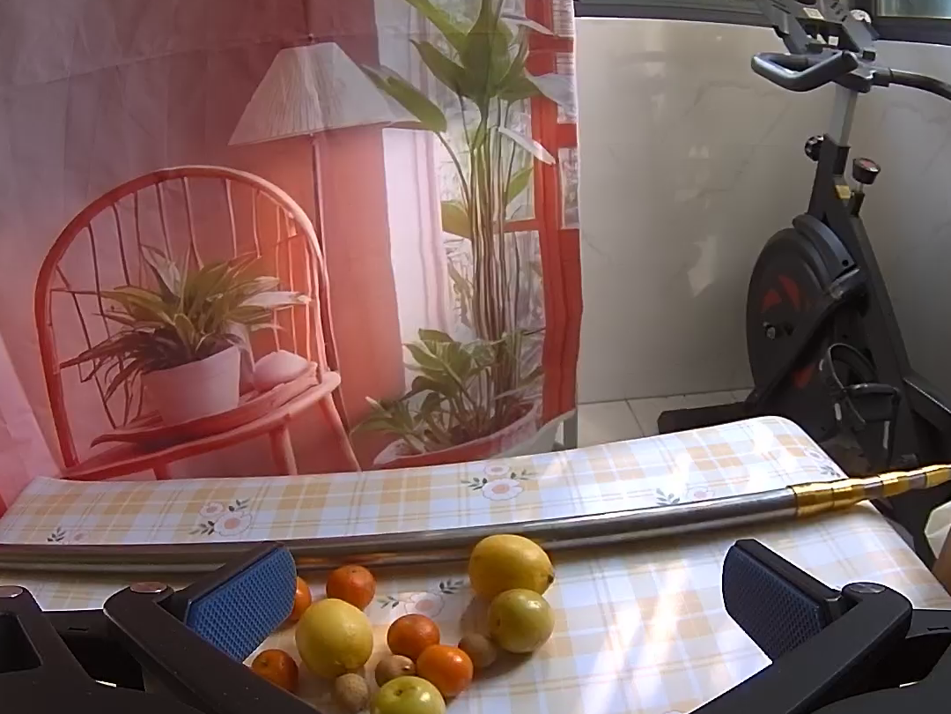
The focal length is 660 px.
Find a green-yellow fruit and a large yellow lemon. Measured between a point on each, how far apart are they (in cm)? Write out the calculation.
Green-yellow fruit: at (519, 621), depth: about 46.5 cm
Large yellow lemon: at (511, 566), depth: about 50.5 cm
Gap in the image plane: about 3.2 cm
Depth gap = 50.5 - 46.5 = 4.0 cm
Distance = sqrt(gap in the image plane^2 + depth gap^2) = sqrt(3.2^2 + 4.0^2) = 5.1 cm
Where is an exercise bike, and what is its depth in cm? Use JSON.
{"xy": [830, 288], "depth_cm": 121.3}
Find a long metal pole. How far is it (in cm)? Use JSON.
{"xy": [628, 526], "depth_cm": 57.6}
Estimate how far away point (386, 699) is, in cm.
40.2
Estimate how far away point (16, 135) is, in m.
0.589
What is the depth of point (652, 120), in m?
1.549
